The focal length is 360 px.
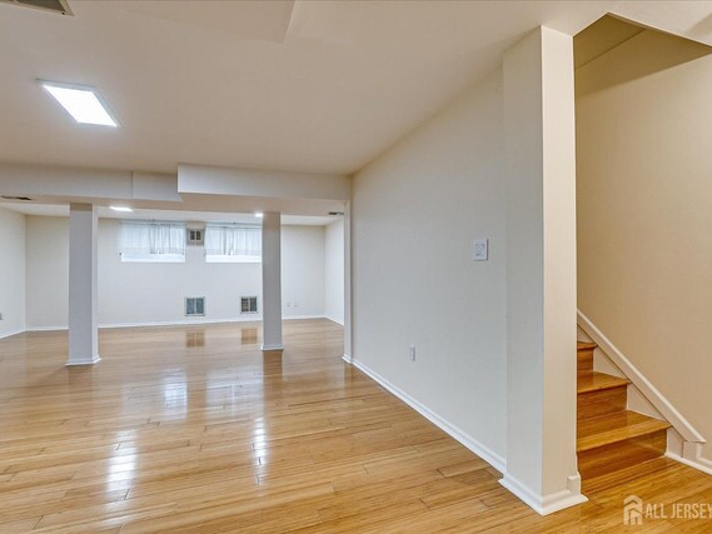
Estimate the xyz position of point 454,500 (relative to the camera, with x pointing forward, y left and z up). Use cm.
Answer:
(176, -49, -116)

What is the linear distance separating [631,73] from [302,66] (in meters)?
2.11

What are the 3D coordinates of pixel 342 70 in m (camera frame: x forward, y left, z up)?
(2.04, 0.08, 1.13)

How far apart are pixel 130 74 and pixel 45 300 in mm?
6895

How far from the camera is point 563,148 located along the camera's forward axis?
1690 mm

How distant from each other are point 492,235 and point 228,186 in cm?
287

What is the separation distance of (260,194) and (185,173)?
0.77 m

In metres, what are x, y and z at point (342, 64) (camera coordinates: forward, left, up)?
(1.98, 0.08, 1.13)

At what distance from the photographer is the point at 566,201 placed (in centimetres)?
169

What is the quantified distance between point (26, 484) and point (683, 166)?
4.07 metres

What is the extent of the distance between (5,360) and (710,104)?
723 centimetres

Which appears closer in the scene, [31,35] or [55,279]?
[31,35]

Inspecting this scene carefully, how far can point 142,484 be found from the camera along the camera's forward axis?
192 cm

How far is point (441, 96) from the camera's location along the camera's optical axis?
235cm

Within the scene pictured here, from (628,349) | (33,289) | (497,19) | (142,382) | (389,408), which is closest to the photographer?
(497,19)

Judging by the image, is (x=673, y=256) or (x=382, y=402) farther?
(x=382, y=402)

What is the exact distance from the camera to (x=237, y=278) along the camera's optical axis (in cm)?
790

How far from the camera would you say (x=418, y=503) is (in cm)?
175

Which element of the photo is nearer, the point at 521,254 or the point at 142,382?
the point at 521,254

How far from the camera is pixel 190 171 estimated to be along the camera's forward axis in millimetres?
3702

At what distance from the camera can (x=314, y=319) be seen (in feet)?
27.0

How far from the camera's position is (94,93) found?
222cm

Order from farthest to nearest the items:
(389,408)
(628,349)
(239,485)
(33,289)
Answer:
(33,289) > (389,408) > (628,349) > (239,485)
